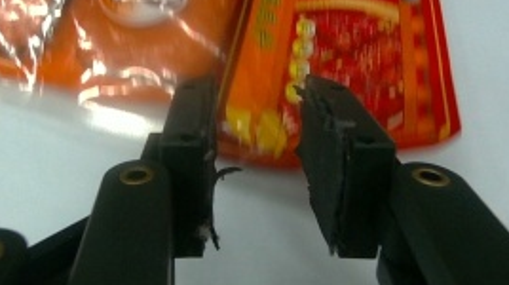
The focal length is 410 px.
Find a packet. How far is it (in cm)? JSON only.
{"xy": [342, 12], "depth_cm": 18.5}
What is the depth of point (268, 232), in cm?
15.1
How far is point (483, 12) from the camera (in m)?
0.21
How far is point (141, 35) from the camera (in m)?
0.17
